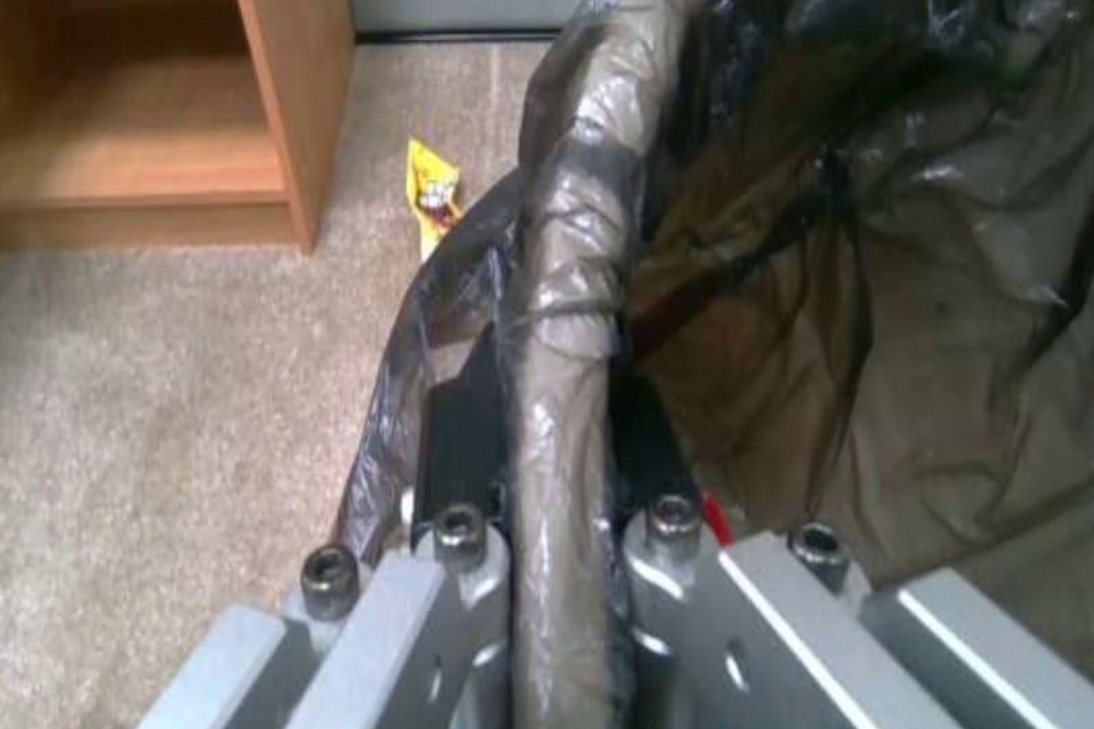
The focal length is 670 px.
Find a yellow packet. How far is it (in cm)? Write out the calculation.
Pixel: (434, 191)
Edge pixels: (406, 200), (457, 194)
Size in pixels = √((457 - 406)² + (200 - 194)²) = 51 px
Actual size ≈ 5.6 cm
Distance = focal length × actual size / size in pixels = 670 × 5.6 / 51 = 73.6 cm
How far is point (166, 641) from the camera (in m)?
0.55
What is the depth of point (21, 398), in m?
0.68
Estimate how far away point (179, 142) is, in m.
0.75
